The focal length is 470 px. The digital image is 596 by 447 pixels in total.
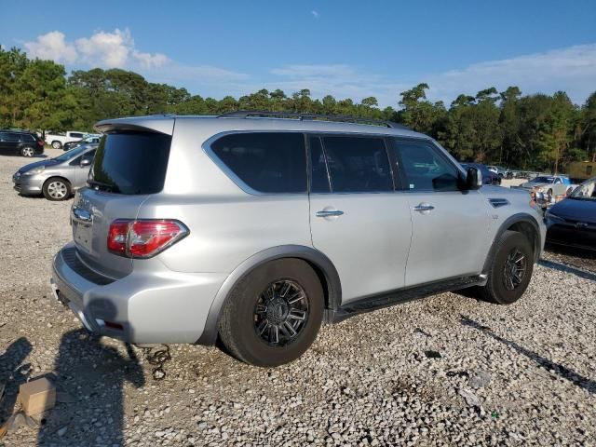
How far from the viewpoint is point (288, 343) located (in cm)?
347

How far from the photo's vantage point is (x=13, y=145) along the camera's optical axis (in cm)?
2853

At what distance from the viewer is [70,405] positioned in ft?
9.63

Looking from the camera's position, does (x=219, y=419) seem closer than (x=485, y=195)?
Yes

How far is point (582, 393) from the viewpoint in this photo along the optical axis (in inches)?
130

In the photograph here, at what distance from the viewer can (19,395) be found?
285 centimetres

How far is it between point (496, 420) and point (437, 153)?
8.18ft

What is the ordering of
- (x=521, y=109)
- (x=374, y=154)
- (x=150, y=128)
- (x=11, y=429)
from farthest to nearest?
(x=521, y=109)
(x=374, y=154)
(x=150, y=128)
(x=11, y=429)

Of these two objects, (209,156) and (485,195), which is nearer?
(209,156)

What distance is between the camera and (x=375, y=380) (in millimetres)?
3400

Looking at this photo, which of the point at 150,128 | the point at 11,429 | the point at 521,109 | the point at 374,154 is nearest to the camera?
the point at 11,429

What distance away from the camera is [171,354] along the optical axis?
370 cm

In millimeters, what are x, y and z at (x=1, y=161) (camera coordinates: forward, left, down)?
(23938, 15002, -3132)

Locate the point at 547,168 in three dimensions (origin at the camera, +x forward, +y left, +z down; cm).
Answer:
(6306, -3319, -738)

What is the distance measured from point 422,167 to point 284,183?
5.23 ft

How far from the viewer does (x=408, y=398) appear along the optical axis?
3.18 m

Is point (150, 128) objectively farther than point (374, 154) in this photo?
No

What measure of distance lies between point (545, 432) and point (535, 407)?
0.28 meters

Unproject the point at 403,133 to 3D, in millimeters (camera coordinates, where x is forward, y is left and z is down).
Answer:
(4309, -962, -818)

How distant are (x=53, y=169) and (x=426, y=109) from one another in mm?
69182

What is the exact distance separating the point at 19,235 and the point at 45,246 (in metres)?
1.07

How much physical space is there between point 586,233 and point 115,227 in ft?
23.7

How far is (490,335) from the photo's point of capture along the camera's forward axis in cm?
426
